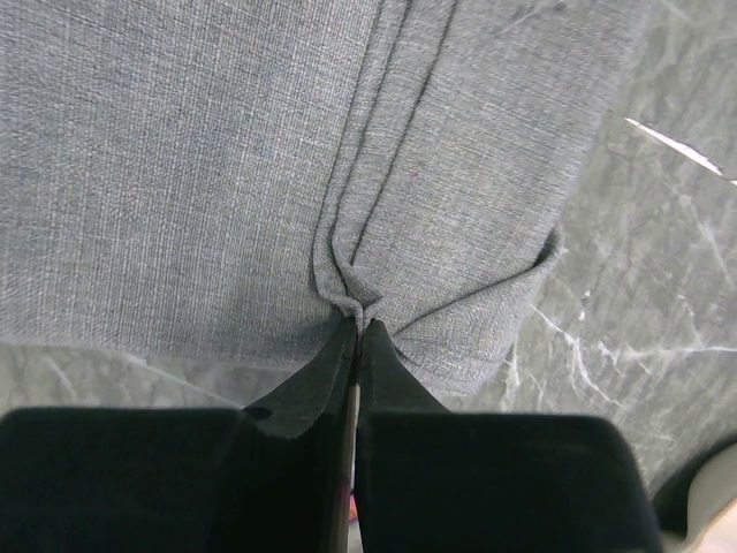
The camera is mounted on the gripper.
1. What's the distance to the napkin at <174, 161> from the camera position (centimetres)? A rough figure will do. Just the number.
12
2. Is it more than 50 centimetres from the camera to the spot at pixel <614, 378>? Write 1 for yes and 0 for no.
0
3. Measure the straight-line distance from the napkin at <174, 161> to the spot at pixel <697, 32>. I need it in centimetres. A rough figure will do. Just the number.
18
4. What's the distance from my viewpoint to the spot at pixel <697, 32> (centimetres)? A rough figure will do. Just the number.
16
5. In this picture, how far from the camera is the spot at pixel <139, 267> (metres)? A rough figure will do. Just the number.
0.13
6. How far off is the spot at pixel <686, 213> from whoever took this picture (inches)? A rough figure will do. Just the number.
8
